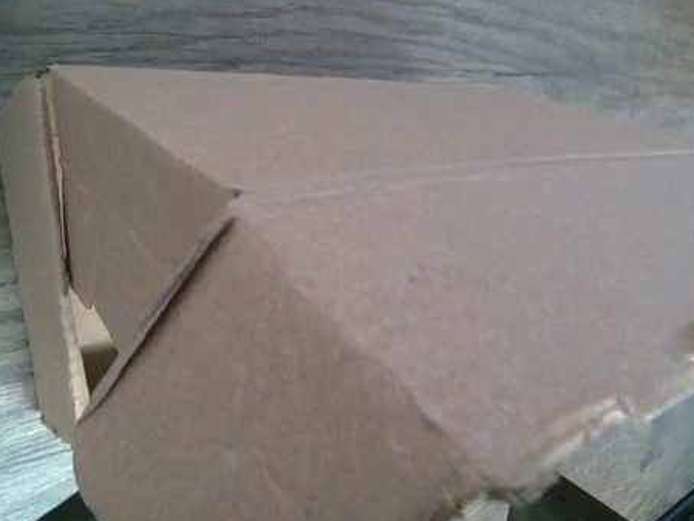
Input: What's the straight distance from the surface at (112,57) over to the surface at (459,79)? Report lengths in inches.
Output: About 6.8 inches.
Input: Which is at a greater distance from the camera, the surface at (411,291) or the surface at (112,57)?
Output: The surface at (112,57).
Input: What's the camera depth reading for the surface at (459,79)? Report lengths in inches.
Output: About 12.0 inches.
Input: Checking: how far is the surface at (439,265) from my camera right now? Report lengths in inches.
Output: About 3.0 inches.
